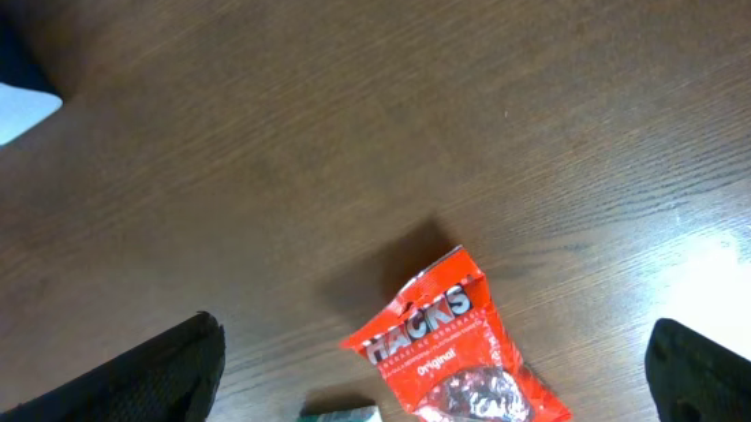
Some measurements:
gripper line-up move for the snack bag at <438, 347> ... Right 3 mm, down 169 mm
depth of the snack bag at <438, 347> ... 313 mm
